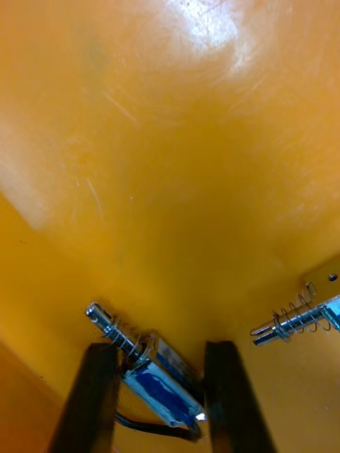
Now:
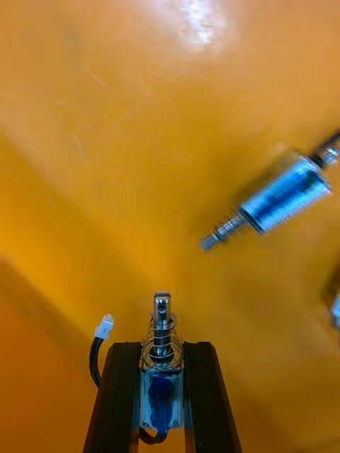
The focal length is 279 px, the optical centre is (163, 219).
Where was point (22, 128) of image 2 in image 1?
[18, 170]
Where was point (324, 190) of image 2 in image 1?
out of view
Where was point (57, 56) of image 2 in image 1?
[71, 78]
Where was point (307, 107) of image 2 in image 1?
out of view
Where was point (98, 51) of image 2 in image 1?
[130, 74]
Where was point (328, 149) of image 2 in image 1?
out of view
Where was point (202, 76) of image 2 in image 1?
[275, 117]
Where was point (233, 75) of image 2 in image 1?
[321, 117]
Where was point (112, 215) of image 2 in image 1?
[134, 287]
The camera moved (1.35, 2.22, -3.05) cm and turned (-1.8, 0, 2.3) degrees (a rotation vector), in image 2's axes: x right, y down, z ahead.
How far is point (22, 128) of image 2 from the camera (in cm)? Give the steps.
Same point in image 1: (18, 170)
Lens distortion: small
With the camera's turn undone = (18, 170) rotated by (1.8, 0, -2.3) degrees = (15, 167)
Parallax in y = 167 − 128 = 39 px
Pixels from centre = 167 − 219 = -52 px
Depth = (focal length × move down − pixels from centre × move ahead) ÷ parallax = (279 × 2.22 − (-52) × (-3.05)) ÷ 39 = (619.38 − 158.6) ÷ 39 = 460.78 ÷ 39 = 11.8 cm
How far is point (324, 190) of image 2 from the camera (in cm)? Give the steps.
Same point in image 1: out of view, so can't triangulate
Depth ≈ 9.6 cm
